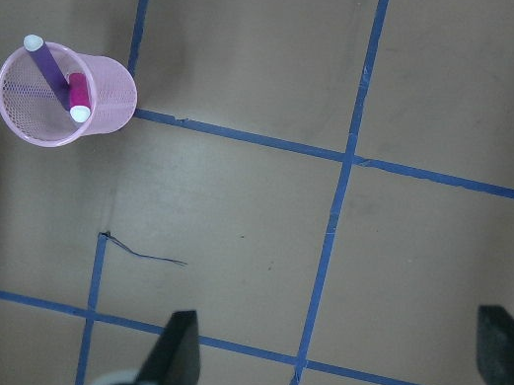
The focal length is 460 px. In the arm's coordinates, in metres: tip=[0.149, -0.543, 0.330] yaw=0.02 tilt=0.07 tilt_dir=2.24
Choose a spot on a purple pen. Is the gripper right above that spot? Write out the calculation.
Purple pen: at (35, 44)
Where the gripper would land: (325, 188)
Gap right in the image ≈ -0.234 m
Gap up in the image ≈ 0.140 m
Image right, in the arm's axes = (cos(yaw), sin(yaw)) = (cos(0.02), sin(0.02)) = (1.000, 0.020)
Image up, in the arm's axes = (-sin(yaw), cos(yaw)) = (-0.020, 1.000)
Move = gap right × image right + gap up × image up = -0.234 × (1.000, 0.020) + 0.140 × (-0.020, 1.000) = (-0.237, 0.135) m
New position = tip + move = (0.149, -0.543) + (-0.237, 0.135) = (-0.088, -0.408) m
Length of the move = √((-0.237)² + 0.135²) = 0.273 m
Lined up (within 0.02 m)? 0.273 ≥ 0.02, so no
